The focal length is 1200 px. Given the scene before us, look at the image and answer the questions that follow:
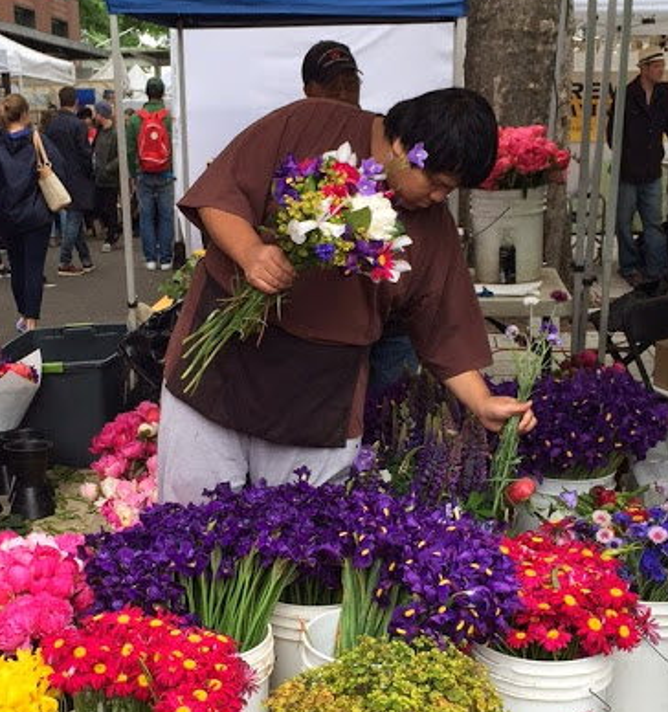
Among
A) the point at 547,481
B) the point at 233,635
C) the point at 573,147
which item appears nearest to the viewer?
the point at 233,635

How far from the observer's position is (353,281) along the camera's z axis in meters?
3.15

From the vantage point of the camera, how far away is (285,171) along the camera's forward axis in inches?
109

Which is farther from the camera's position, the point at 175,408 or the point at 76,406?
the point at 76,406

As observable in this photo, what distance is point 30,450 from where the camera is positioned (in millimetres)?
5202

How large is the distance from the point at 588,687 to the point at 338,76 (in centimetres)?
344

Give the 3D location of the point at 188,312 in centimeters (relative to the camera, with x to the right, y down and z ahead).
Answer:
(-40, -12, 326)

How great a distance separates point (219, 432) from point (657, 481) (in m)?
1.66

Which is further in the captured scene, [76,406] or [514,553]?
[76,406]

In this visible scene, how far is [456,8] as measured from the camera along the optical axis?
6.88m

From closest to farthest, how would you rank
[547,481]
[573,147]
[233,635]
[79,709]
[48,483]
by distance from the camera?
1. [79,709]
2. [233,635]
3. [547,481]
4. [48,483]
5. [573,147]

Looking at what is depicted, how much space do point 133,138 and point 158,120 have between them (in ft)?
4.24

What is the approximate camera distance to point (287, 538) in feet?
9.70

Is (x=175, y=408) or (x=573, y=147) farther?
(x=573, y=147)

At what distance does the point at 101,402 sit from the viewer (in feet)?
19.3

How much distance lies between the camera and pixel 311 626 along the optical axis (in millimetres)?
3056

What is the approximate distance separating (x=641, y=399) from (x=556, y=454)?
0.40 m

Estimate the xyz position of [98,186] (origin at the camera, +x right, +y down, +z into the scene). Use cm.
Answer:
(-287, -206, 1468)

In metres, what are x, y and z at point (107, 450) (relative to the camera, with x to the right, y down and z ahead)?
(-1.02, 0.42, 5.34)

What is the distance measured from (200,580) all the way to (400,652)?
22.3 inches

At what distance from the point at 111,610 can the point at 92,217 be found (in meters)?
13.9

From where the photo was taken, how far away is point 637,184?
423 inches

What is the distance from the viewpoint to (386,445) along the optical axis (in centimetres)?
402
